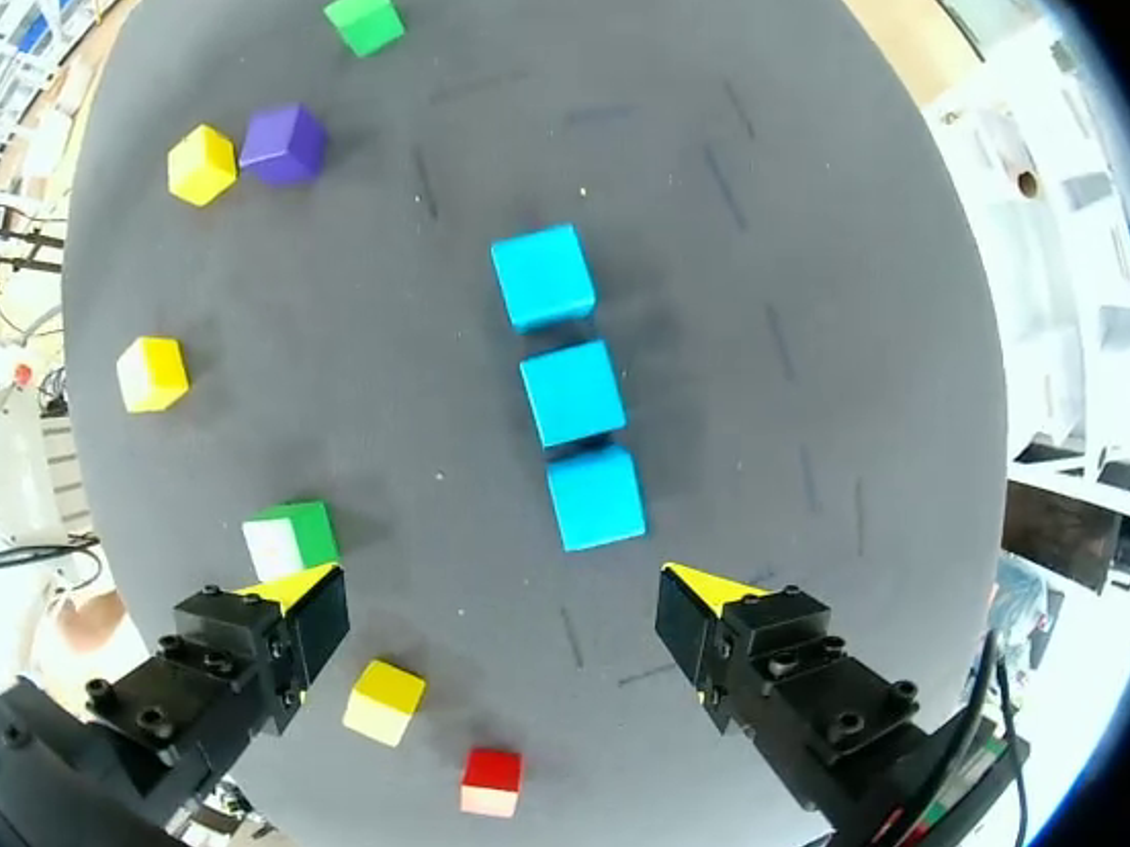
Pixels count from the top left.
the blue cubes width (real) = 30 millimetres.
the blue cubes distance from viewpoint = 145 millimetres.
